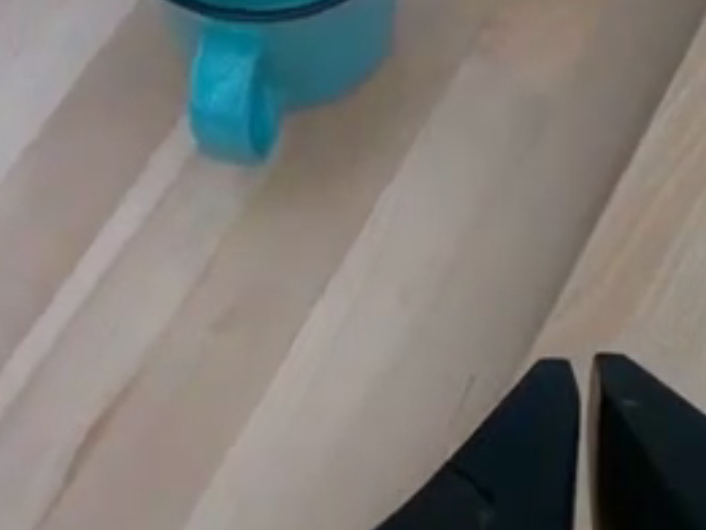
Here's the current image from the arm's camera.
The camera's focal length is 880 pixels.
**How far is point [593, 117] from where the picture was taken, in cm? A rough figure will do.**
40 centimetres

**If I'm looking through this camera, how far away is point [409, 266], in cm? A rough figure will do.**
39 centimetres

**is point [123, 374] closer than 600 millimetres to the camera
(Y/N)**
Y

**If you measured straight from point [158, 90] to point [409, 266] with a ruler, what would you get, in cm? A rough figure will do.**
14 centimetres

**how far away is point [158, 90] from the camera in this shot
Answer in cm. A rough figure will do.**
41 centimetres

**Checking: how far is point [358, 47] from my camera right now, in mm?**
361 millimetres

